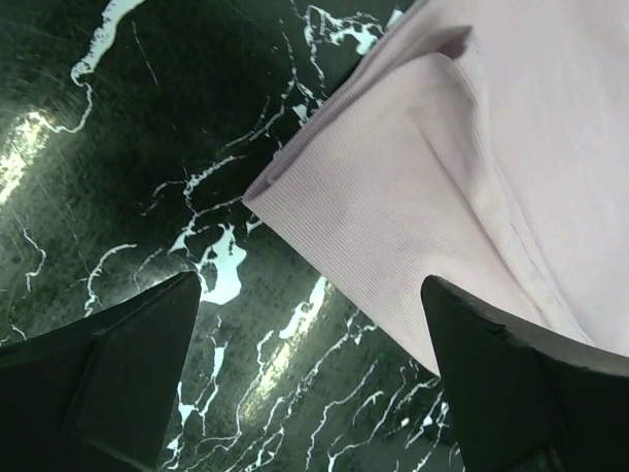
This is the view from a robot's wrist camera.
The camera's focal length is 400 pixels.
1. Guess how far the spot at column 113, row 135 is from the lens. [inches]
Roughly 6.2 in.
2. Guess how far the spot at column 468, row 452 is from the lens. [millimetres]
Maybe 106 mm.
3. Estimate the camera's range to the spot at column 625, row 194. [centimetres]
Approximately 30.4 cm.
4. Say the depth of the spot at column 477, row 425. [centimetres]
10.1 cm.
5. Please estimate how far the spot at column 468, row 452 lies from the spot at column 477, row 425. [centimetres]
The distance is about 1.2 cm.
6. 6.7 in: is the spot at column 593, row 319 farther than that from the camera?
Yep.
